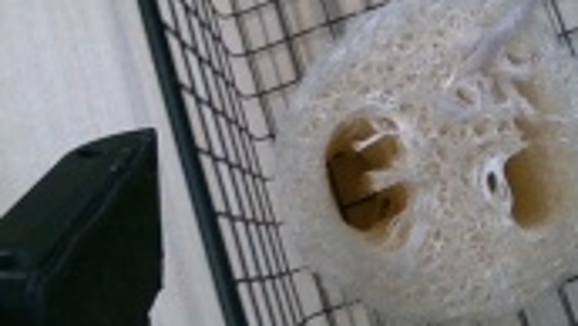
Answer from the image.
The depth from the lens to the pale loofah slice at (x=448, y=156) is 129 mm.
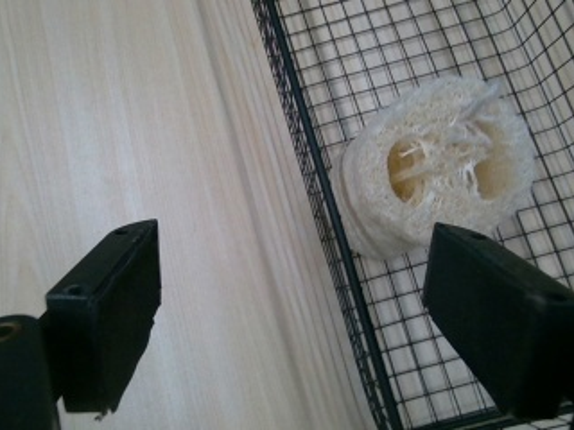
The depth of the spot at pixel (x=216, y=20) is 249 mm.
